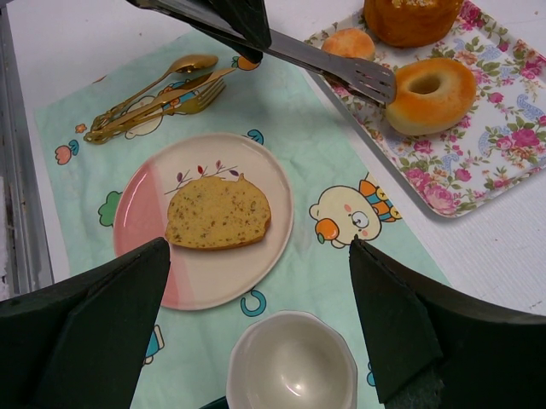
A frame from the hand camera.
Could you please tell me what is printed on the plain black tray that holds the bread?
The tray is actually not plain black; it is white with a pink floral pattern.

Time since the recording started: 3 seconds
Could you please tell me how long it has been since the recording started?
It has been 3 seconds since the recording started.

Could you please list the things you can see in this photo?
I can see a slice of bread on a plate, a white cup or bowl, gold-coloured cutlery, metal tongs, a floral tray with bread on it, and a pale green cloth with cartoon prints.

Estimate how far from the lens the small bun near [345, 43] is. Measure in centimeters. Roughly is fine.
39

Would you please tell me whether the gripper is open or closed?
It is open.

